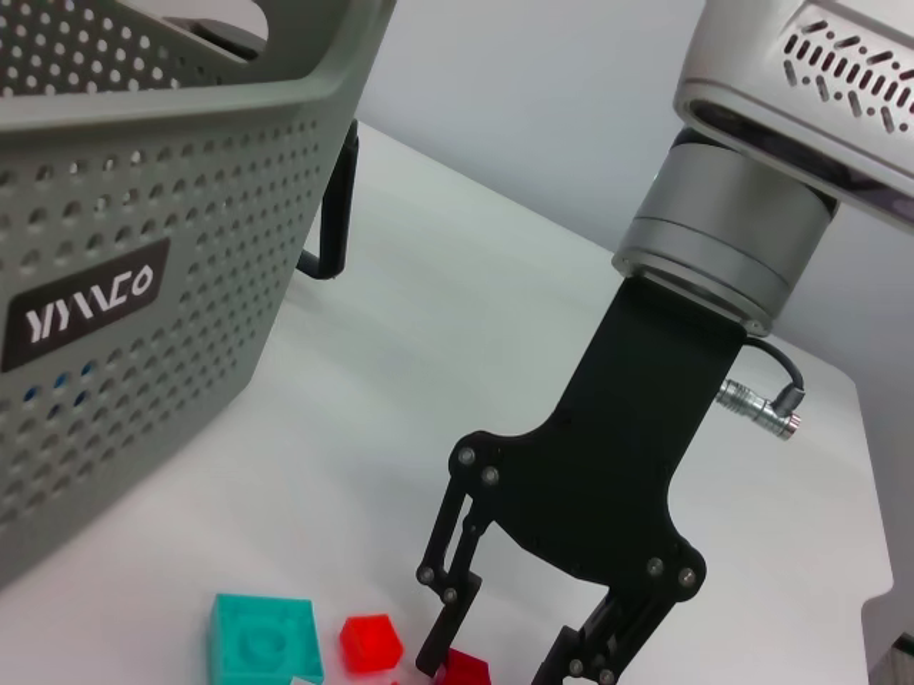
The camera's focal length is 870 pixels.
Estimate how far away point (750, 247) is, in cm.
24.1
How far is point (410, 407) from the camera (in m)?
0.443
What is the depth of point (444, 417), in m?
0.448
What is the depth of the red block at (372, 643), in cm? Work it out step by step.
Physical size ≈ 1.9 cm
Edges: (342, 646), (400, 642)
Size in pixels = √((400 - 342)² + (646 - 642)²) = 58 px
Depth = focal length · physical size / size in pixels = 870 · 1.9 / 58 = 28.5 cm
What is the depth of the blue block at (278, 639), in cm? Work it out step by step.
Physical size ≈ 3.2 cm
Edges: (210, 639), (317, 639)
Size in pixels = 317 - 210 = 107 px
Depth = focal length · physical size / size in pixels = 870 · 3.2 / 107 = 26.0 cm
